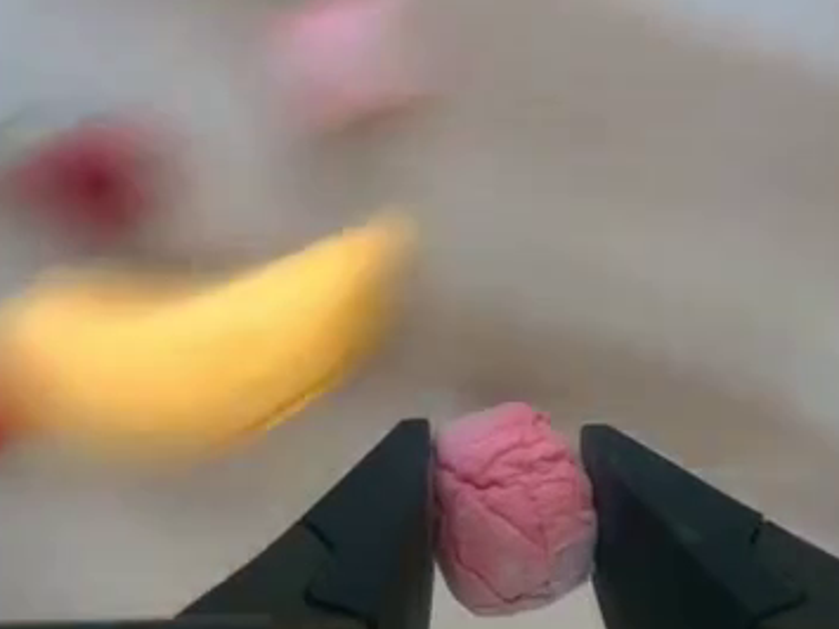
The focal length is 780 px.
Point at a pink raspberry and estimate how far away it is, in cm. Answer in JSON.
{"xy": [509, 507], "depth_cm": 9.3}
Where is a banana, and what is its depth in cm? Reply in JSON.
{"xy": [185, 344], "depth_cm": 16.2}
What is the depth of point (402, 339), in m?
0.185
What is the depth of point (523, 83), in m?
0.175
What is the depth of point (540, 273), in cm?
17.9
